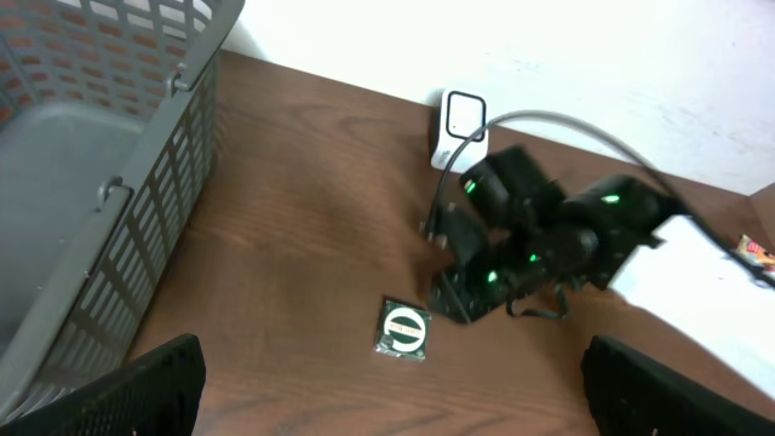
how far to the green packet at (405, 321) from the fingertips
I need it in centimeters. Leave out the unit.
44.2
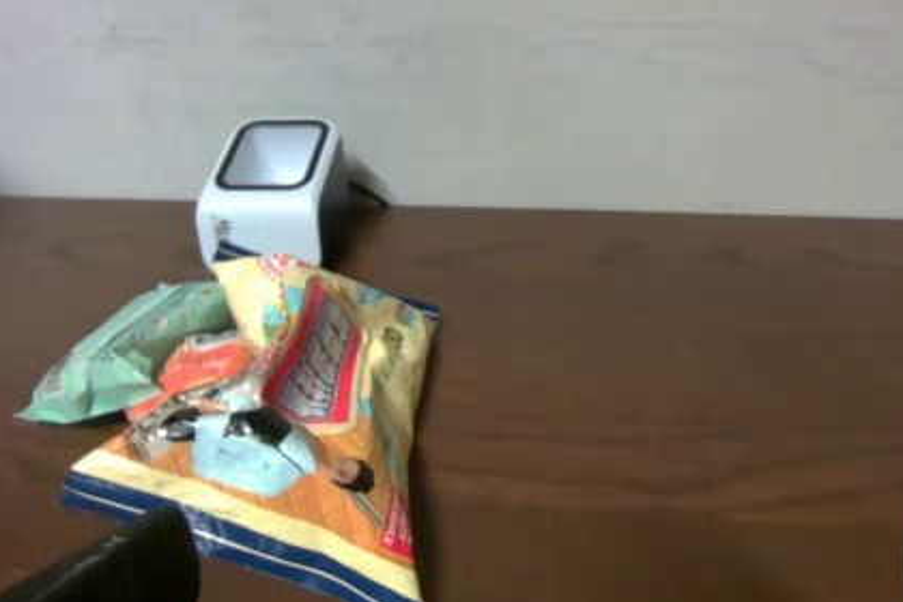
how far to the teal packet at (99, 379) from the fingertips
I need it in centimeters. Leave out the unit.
33.6
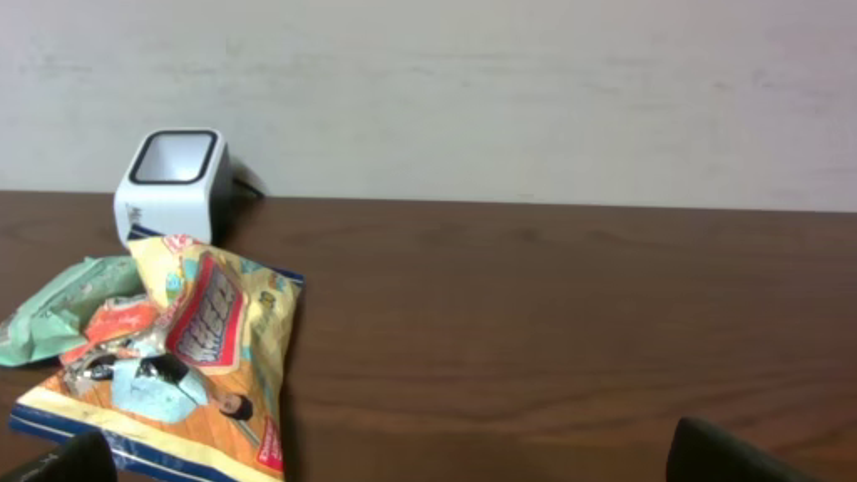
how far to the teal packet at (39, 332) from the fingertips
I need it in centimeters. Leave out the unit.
33.6
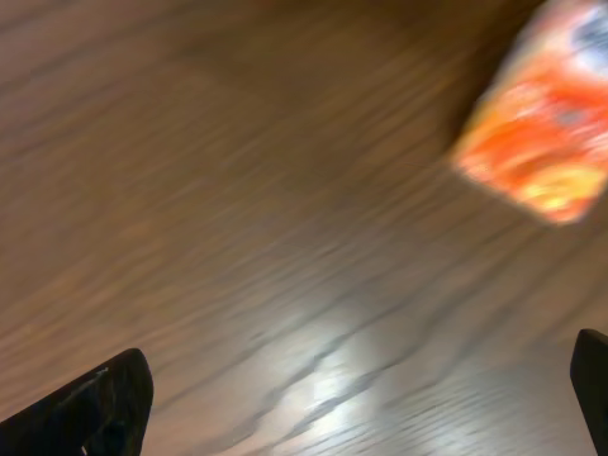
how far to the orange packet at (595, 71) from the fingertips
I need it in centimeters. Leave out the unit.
14.1
